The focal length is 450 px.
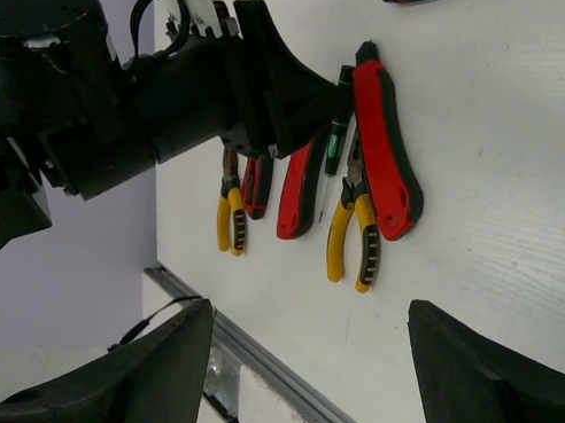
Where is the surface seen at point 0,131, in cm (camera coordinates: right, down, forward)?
(-14.0, -4.0, 23.7)

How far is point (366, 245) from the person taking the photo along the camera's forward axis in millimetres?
371

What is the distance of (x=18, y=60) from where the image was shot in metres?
0.202

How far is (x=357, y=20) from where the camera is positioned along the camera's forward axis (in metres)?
0.384

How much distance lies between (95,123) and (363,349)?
28.9cm

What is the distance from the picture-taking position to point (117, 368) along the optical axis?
0.090m

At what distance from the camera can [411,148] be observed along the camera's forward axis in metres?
0.343

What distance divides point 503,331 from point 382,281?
0.366 feet

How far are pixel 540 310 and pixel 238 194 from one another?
37.5 centimetres

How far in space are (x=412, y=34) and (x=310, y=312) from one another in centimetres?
27.8

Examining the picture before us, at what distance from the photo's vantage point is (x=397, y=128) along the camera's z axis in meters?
0.351

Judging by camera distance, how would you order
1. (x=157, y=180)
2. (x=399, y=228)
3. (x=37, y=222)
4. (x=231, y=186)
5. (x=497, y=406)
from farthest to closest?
(x=157, y=180)
(x=231, y=186)
(x=399, y=228)
(x=37, y=222)
(x=497, y=406)

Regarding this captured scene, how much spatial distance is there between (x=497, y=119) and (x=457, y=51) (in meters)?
0.058

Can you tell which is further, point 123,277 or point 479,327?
point 123,277

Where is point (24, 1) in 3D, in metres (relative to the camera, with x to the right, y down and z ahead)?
(-0.107, -0.087, 0.200)

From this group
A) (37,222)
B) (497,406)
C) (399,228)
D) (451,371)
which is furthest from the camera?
(399,228)

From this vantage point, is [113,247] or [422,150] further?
[113,247]

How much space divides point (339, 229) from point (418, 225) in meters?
0.083

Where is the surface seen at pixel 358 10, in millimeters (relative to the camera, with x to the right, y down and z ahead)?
(64, -168, 382)

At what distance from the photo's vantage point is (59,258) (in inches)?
31.99

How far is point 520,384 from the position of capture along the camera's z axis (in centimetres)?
7.2

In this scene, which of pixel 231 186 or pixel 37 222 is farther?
pixel 231 186

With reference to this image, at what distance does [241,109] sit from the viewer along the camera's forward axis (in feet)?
0.965
